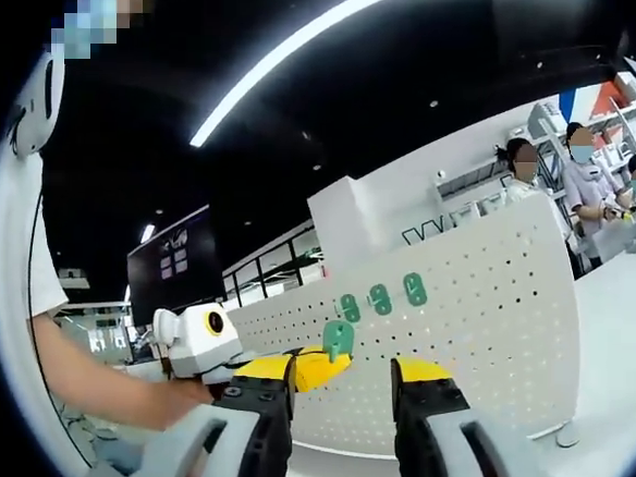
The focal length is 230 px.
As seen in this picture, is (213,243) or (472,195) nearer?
(213,243)

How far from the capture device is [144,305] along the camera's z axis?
762mm

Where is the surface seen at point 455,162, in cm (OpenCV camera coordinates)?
(165.6, -95.6, 235.0)

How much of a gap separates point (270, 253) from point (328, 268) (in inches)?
79.60

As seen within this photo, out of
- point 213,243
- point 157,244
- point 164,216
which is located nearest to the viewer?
point 213,243

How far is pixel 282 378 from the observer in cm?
8.0

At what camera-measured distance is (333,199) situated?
3.128 m

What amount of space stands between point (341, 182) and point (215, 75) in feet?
6.994

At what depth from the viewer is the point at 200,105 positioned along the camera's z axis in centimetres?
160.7

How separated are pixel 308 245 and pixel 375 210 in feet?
5.170

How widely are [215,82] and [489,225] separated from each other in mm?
2084

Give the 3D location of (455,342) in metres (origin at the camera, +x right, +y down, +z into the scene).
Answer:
(0.177, 0.135, 0.238)

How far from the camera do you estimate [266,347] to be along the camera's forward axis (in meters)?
0.443

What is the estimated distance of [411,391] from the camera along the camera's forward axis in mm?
68

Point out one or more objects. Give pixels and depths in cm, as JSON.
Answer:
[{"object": "plate", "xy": [489, 342], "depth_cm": 21.1}, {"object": "hooks", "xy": [380, 298], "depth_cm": 30.7}]

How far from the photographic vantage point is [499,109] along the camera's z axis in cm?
194.9

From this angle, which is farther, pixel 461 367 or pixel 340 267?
pixel 340 267

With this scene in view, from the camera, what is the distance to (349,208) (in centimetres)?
297.6
